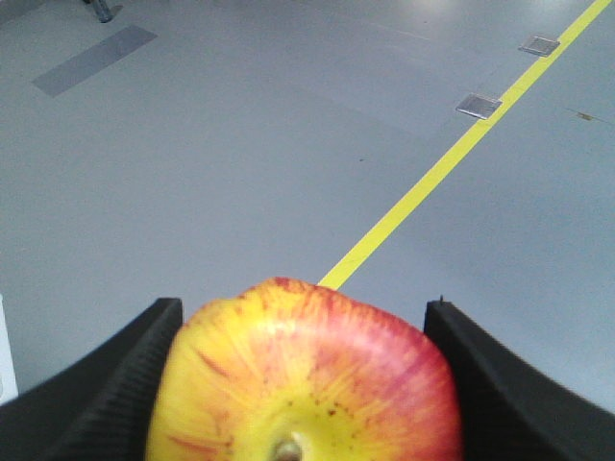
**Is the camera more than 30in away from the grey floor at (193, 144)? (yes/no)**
Yes.

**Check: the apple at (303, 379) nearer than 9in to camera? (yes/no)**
Yes.

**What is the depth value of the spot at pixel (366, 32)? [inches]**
84.2in.

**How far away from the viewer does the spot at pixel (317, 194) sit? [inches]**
59.8in.

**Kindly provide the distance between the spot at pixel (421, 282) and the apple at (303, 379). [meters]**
1.204m.

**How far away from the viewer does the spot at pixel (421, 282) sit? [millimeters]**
1251mm.

